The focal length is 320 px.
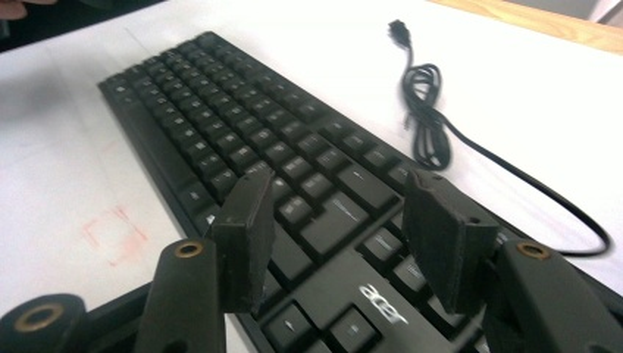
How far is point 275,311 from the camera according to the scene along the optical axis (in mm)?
141

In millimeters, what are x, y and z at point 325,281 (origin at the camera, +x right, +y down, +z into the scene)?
(7, 49, 149)

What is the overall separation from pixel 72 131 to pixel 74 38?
21.8 centimetres

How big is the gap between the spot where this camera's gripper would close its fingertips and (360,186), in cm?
6.7

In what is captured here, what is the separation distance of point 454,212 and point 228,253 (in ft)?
0.174

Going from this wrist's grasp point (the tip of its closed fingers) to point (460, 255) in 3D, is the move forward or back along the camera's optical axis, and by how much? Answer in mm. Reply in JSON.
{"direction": "back", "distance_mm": 41}

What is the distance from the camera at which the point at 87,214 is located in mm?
214

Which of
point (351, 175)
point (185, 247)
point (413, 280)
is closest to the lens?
point (185, 247)

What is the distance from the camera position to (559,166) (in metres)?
0.201

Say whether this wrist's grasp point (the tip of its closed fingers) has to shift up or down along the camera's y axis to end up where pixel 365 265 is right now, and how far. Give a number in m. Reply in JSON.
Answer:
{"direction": "down", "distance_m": 0.036}

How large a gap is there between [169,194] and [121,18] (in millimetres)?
383

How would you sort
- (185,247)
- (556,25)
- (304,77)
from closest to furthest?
(185,247) → (304,77) → (556,25)

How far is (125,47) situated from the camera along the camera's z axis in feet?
1.246

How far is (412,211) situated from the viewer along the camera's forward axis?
94 millimetres

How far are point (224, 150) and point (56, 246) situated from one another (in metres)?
0.120

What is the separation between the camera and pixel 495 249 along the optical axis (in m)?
0.071

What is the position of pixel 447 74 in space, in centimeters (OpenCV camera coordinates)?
(12.0, -8.9, 27.9)

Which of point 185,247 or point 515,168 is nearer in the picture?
point 185,247

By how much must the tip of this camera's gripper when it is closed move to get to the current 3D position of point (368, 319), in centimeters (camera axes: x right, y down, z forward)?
(1.6, 5.5, 2.4)

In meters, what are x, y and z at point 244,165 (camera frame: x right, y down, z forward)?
(-0.041, -0.007, 0.200)

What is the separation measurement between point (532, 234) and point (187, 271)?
183 mm

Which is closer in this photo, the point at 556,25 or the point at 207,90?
the point at 207,90

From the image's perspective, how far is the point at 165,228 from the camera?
0.200 metres

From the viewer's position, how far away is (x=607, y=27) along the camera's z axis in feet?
1.029

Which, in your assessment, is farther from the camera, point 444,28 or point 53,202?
point 444,28

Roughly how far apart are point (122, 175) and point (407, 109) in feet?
0.730

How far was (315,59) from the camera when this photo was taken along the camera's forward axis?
1.036ft
